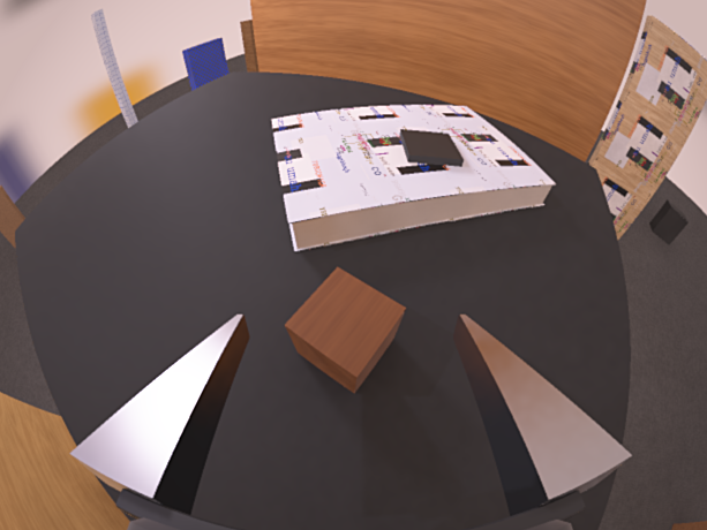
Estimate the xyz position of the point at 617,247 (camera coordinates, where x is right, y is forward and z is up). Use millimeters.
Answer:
(288, 209, 20)

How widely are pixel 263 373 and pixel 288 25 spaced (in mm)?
699

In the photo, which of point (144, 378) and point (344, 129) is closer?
point (144, 378)

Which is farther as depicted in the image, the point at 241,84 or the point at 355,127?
the point at 241,84

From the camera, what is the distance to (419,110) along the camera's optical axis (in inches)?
11.14

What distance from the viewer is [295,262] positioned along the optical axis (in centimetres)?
18.8

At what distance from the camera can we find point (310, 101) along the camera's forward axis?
0.360 metres

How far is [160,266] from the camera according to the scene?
0.183 meters

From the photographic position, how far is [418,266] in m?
0.187

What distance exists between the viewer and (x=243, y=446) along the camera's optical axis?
11.7 centimetres

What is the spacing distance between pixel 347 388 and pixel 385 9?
59.4 cm

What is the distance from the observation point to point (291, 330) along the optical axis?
0.117 metres

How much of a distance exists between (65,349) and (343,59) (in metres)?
0.661

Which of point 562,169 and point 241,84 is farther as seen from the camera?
point 241,84

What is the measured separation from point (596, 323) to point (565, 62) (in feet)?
1.419

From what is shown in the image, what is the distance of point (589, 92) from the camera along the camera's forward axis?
29.1cm

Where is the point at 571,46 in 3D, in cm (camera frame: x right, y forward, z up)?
(35.6, 25.5, 35.5)
